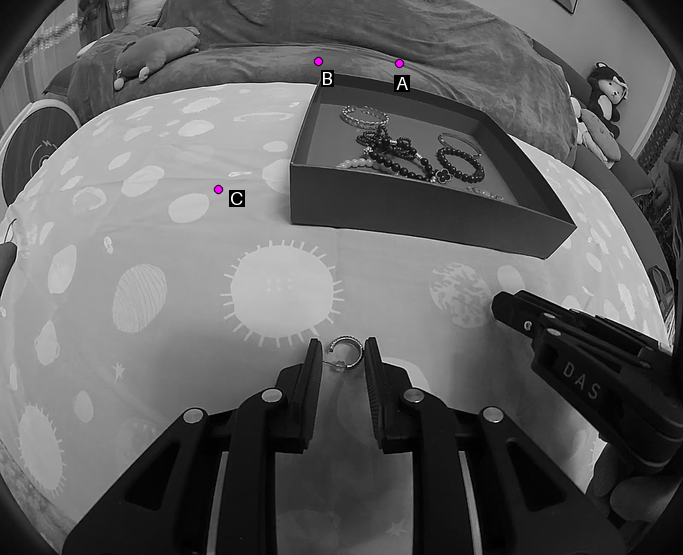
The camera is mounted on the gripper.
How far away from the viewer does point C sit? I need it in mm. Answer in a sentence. It's about 187 mm away.
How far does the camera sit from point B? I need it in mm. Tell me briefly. Roughly 634 mm.
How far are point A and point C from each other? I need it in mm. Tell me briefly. Just about 923 mm.
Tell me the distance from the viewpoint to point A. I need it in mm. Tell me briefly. Around 701 mm.
